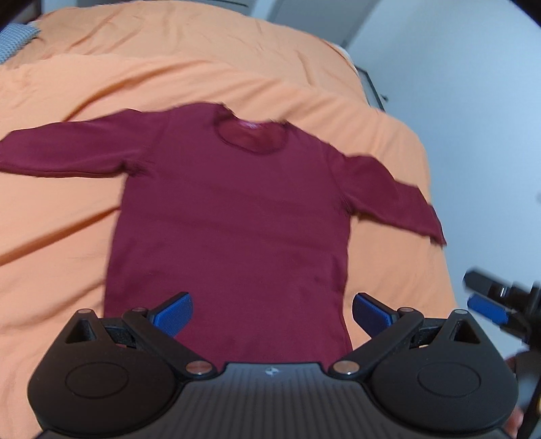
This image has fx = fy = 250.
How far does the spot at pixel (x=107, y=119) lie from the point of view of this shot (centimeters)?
36.2 cm
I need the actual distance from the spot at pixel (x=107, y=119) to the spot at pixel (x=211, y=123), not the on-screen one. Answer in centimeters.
21.4 cm
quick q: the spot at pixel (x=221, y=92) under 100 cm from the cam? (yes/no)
Yes
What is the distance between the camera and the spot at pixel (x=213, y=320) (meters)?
0.307 m
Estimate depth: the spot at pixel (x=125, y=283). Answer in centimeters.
28.4 cm
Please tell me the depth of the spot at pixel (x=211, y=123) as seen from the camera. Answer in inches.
17.4 in
